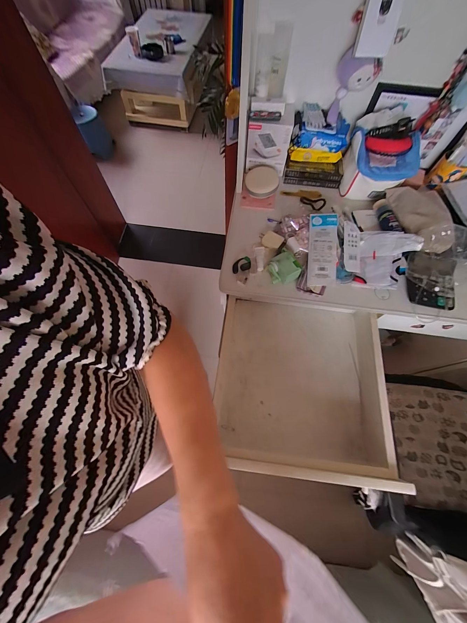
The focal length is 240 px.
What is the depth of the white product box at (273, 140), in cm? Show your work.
Endpoints: (294, 106), (279, 176)
Real span ≈ 23.0 cm
Span in the image = √((294 - 279)² + (176 - 106)²) = 72 px
Distance = focal length × real span / span in the image = 240 × 23.0 / 72 = 76.7 cm
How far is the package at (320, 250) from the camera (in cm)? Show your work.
Endpoints: (324, 213), (321, 286)
Real span ≈ 19.8 cm
Span in the image = √((324 - 321)² + (286 - 213)²) = 73 px
Distance = focal length × real span / span in the image = 240 × 19.8 / 73 = 65.1 cm
